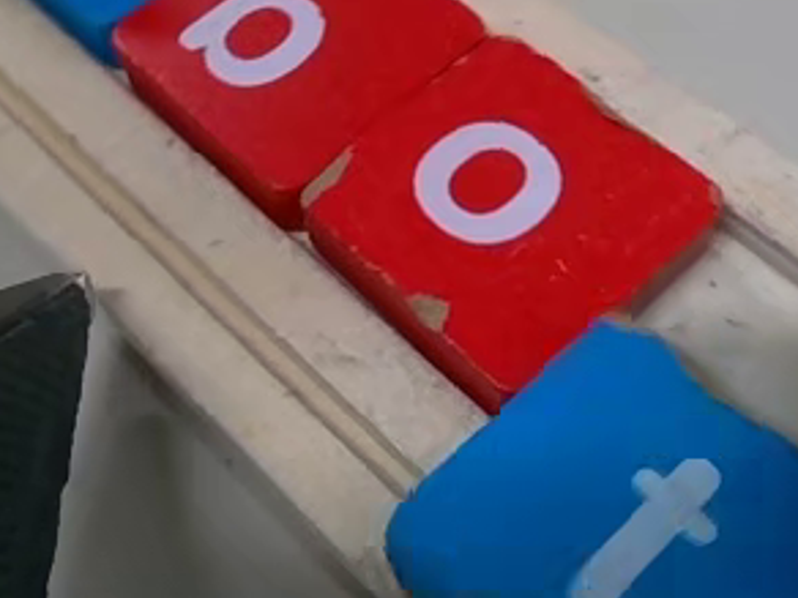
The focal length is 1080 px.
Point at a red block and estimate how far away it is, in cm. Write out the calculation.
Position in the image: (498, 211)
Opposite edges: (399, 325), (605, 113)
Span in pixels = √((605 − 399)² + (325 − 113)²) = 296 px
Real span ≈ 3.1 cm
Distance from the camera = focal length × real span ÷ span in pixels = 1080 × 3.1 ÷ 296 = 11.3 cm
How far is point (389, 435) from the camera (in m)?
0.102
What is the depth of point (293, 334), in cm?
10.8
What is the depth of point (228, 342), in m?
0.109
